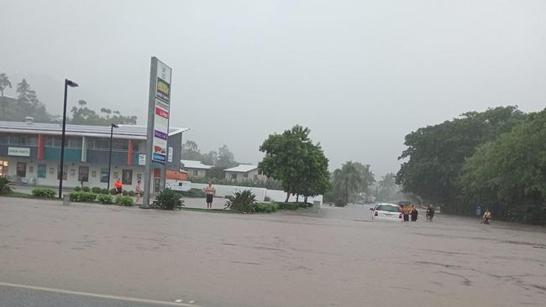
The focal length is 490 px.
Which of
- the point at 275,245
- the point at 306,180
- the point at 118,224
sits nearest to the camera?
the point at 275,245

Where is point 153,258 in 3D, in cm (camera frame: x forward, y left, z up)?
(934, 228, -201)

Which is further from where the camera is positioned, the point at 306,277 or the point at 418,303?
the point at 306,277

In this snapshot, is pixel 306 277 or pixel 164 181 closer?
pixel 306 277

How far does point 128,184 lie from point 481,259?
145ft

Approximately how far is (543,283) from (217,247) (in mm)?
6901

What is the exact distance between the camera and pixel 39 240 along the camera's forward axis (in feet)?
35.4

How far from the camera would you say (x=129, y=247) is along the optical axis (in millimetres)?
10516

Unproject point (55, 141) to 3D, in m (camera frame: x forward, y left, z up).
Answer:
(52.75, 23.47, 1.31)

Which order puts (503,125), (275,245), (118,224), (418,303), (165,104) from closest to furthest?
(418,303), (275,245), (118,224), (165,104), (503,125)

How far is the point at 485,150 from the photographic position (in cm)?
4869

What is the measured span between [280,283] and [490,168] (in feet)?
132

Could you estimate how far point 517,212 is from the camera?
45000 millimetres

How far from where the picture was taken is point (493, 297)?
304 inches

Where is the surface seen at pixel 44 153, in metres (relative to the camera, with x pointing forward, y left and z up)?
(52.31, 24.44, -0.04)

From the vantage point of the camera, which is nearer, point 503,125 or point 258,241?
point 258,241

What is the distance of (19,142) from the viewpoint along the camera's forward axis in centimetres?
5338

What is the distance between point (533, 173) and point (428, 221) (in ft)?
30.9

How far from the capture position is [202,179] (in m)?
72.8

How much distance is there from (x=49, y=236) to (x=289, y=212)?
953 inches

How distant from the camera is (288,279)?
26.7 ft

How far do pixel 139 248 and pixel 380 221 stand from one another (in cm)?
1756

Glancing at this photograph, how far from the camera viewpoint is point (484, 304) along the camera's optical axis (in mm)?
7172
